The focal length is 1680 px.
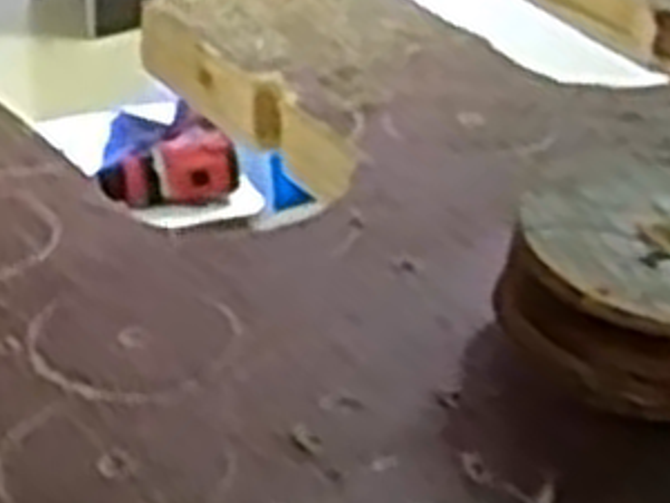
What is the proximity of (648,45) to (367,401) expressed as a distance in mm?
178

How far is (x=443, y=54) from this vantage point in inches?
14.63

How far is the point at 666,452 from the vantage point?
0.250 metres

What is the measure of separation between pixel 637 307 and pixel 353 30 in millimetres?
153

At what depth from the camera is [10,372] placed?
0.869 ft

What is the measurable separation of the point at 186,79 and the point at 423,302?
0.121 meters

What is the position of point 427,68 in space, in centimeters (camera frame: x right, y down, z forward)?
(2.0, -4.0, 36.7)

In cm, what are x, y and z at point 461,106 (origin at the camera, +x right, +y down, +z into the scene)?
(2.6, -3.0, 34.9)

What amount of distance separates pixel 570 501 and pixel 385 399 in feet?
0.117

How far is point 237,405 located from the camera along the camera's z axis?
0.260 meters

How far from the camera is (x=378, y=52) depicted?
37.4cm

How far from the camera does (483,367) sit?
0.265 meters

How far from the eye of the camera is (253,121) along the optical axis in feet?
1.204

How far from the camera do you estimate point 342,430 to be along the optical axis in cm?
25.4

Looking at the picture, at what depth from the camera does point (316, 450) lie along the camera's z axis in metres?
0.249

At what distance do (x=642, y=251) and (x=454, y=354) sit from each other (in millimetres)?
34

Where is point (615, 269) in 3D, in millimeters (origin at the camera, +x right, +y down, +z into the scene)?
(42, 3, 254)
